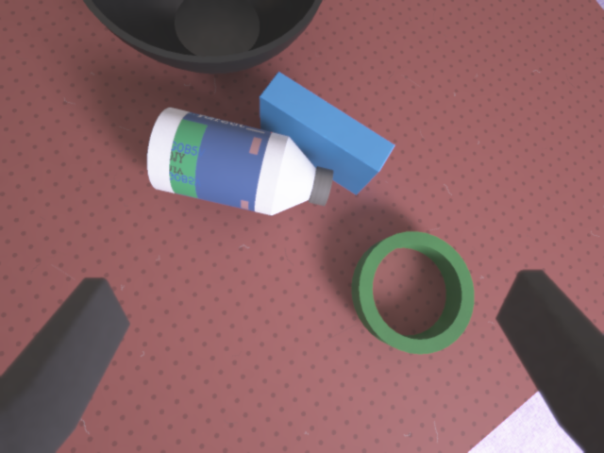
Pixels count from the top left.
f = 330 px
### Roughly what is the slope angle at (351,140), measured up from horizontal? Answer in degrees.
0°

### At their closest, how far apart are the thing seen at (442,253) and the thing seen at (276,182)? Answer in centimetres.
5.4 centimetres

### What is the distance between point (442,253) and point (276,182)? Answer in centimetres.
15.1 centimetres

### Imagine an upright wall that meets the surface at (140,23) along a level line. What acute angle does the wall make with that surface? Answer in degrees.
41°

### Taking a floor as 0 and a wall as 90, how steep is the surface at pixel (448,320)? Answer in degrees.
89°

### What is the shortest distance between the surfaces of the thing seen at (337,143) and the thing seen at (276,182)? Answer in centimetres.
0.4 centimetres

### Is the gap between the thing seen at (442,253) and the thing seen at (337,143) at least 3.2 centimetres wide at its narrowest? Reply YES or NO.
YES

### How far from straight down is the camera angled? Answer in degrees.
12°

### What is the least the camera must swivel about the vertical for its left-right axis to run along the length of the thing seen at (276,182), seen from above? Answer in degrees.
12°

